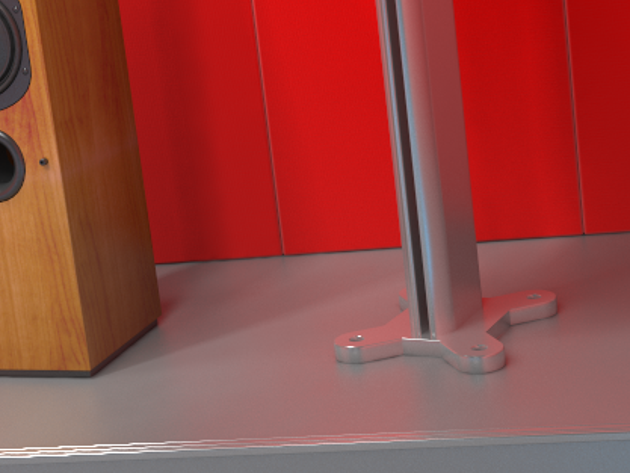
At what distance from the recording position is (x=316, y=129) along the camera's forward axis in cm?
222

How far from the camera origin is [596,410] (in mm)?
1514

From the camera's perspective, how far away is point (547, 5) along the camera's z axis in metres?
2.11

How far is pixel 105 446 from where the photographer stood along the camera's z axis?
1.56 metres

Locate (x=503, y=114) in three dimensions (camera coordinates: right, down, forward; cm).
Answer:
(30, -20, 216)

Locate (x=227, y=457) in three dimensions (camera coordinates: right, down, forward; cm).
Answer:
(-10, 25, 152)

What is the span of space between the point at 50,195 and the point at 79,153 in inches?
2.9

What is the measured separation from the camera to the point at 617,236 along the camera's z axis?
2176 mm

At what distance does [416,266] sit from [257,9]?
64cm

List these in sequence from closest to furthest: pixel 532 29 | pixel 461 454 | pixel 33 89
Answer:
pixel 461 454 → pixel 33 89 → pixel 532 29

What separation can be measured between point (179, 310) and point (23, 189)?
0.39 metres

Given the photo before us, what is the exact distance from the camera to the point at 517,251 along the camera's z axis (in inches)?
84.8

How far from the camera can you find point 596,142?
7.08 feet

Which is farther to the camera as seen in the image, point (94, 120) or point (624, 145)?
point (624, 145)

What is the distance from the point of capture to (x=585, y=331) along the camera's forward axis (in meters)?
1.76

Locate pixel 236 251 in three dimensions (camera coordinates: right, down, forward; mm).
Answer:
(-134, 25, 2293)

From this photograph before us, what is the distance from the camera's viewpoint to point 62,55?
5.67ft

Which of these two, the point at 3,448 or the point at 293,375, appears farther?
the point at 293,375

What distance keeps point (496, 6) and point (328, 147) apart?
358mm

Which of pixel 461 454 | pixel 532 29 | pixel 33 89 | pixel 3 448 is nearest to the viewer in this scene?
pixel 461 454

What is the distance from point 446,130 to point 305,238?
0.60 meters

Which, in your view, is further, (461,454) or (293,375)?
(293,375)

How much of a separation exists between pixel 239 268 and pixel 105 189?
0.46m
